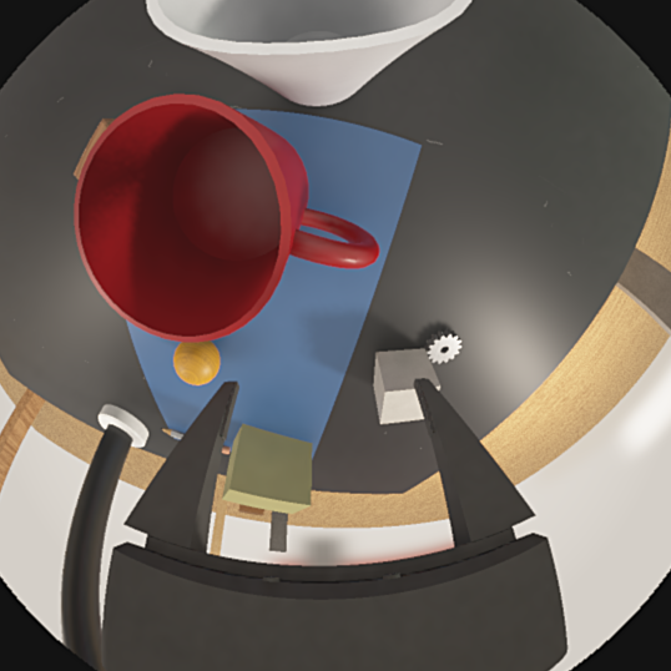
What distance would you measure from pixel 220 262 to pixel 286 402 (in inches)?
6.15

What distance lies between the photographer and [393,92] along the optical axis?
9.7cm

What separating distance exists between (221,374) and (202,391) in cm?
4.1

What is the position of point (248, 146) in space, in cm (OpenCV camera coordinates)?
(-4.8, -10.6, 11.1)

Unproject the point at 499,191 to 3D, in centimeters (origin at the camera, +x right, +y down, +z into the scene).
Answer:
(11.3, -9.8, 13.1)

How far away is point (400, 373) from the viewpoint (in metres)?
0.195

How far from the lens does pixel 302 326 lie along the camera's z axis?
0.194 meters

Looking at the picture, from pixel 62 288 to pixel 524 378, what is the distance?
0.538 metres

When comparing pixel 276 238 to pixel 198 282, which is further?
pixel 276 238

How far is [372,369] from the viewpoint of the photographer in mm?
229

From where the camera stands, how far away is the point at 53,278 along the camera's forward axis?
145 millimetres

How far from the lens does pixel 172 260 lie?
0.122m

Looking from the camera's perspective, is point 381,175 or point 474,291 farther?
point 474,291

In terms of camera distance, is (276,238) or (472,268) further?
(472,268)

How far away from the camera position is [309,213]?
0.121 m

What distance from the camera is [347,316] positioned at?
0.623 feet

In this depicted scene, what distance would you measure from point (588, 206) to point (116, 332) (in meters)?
0.461
